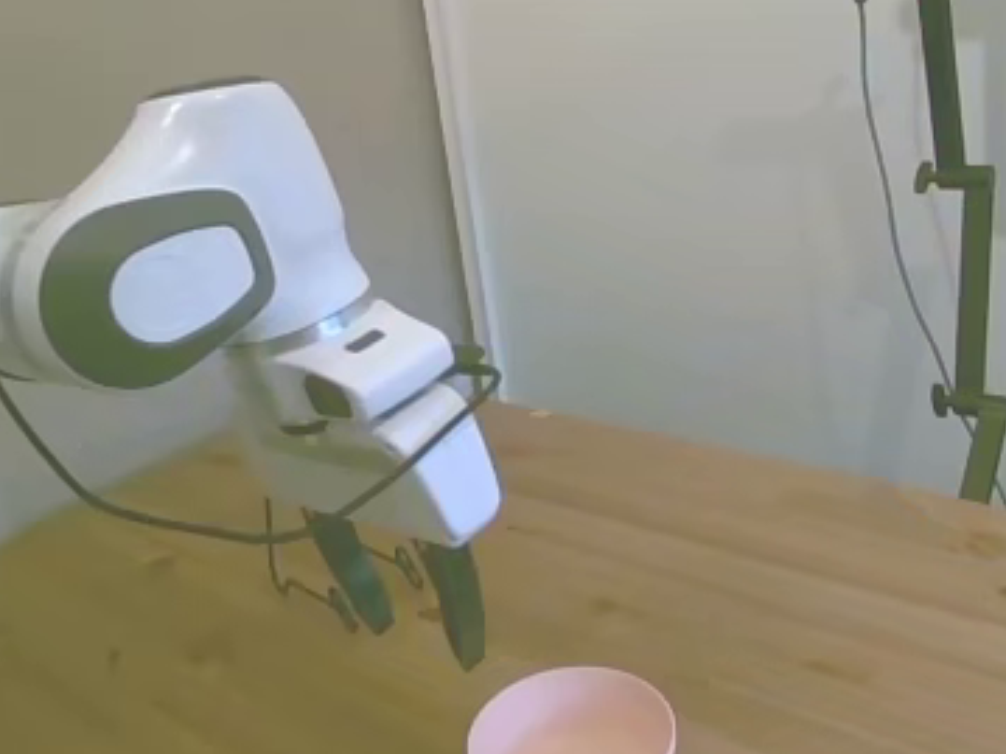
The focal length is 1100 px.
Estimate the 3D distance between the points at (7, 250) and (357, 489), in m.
0.217
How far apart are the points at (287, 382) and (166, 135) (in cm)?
13.7
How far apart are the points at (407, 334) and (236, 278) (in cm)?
9.6
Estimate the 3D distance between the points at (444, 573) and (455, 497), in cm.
6.9
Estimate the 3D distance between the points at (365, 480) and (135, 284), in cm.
17.5
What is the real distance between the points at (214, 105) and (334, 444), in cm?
19.6
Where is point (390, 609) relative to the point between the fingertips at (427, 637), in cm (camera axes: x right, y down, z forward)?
-2.6, -0.7, 3.1
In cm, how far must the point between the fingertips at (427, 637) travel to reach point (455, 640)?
5.3
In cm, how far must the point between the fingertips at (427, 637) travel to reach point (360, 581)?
5.4
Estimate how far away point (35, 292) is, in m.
0.485
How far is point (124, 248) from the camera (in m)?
0.483
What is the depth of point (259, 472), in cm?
68.4
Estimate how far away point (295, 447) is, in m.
0.638
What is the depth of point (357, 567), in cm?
67.5
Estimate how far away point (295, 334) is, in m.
0.564
